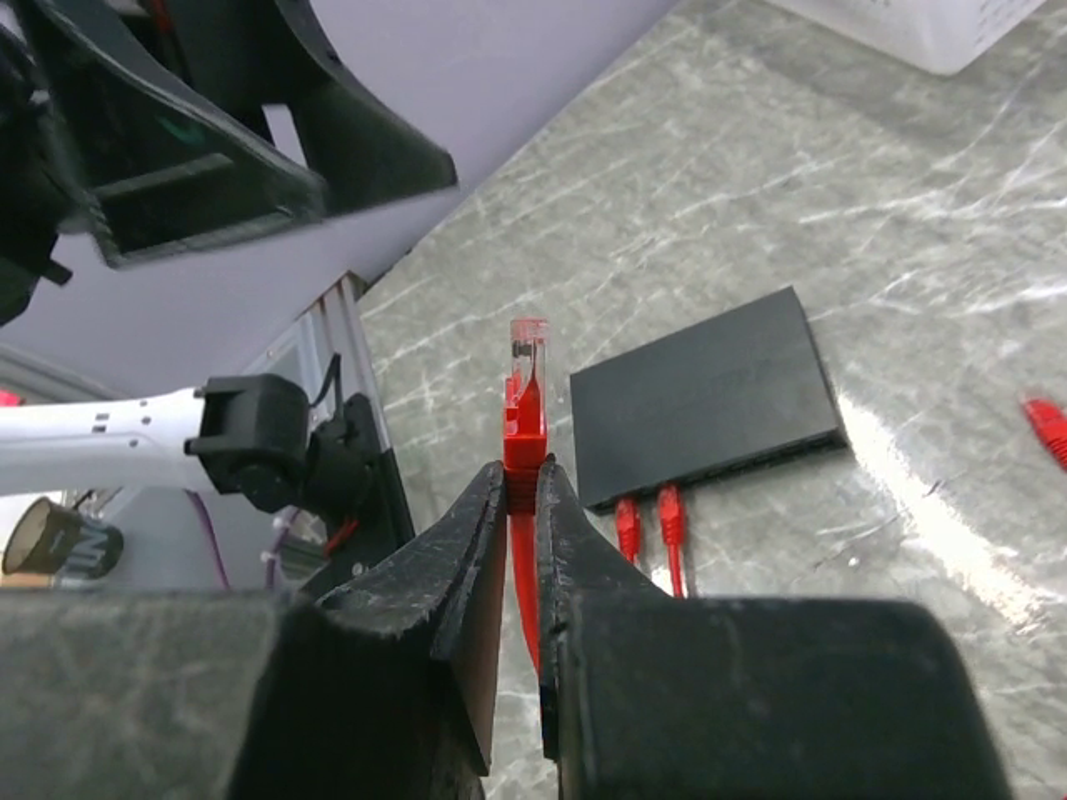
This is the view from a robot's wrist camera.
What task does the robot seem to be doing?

plugging network cables into a box

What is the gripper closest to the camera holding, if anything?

a red cable's clear-tipped plug

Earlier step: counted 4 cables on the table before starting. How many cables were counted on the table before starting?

4 cables

Figure out the length of the switch located at (709, 400). Give it in m.

Roughly 0.160 m at its longest.

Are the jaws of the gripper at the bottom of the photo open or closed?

closed on a cable

Which is the far one, the switch located at (709, 400) or the red plug located at (525, 400)?

The switch, it's more distant.

